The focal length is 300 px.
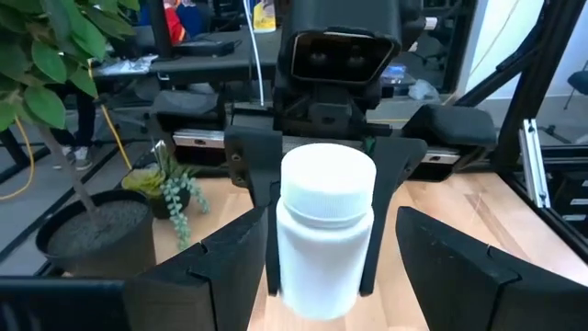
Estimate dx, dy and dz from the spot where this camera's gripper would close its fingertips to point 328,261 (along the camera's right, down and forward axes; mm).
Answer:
(2, 16, 4)

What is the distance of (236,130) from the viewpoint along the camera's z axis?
148 mm

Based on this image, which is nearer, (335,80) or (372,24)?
(372,24)

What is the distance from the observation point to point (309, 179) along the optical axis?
0.343 feet

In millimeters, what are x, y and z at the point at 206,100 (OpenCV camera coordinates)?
(-46, -35, 151)

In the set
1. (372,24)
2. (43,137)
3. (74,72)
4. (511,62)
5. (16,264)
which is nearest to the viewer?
(372,24)

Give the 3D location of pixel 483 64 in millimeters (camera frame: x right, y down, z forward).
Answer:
(1862, -1036, 2938)

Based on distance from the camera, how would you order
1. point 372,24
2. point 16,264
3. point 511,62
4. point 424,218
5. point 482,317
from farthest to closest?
1. point 16,264
2. point 511,62
3. point 372,24
4. point 424,218
5. point 482,317

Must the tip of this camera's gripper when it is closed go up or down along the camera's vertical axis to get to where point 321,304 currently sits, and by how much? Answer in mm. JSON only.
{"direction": "down", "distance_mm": 38}

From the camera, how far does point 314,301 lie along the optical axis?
0.124m

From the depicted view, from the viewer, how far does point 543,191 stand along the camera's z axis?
488 mm

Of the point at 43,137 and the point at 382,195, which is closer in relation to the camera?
the point at 382,195

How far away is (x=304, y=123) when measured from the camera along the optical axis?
0.166 m

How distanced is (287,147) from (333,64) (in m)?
0.049

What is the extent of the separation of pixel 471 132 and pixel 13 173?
2.968 metres

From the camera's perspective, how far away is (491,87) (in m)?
0.483

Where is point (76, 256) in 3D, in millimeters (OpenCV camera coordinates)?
(-226, 90, 302)

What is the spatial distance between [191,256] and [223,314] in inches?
0.60

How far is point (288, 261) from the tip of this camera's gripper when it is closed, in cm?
2.7

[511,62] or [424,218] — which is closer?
[424,218]

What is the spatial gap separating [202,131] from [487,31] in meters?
3.444

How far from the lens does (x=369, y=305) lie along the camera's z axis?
13.67 inches

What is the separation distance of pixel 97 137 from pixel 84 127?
0.173 metres

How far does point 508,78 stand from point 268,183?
0.505 metres

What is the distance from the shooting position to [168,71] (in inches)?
32.80

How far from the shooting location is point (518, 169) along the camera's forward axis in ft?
1.829

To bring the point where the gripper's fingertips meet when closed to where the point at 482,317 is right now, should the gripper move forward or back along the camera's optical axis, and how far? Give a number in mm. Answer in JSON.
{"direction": "back", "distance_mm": 48}
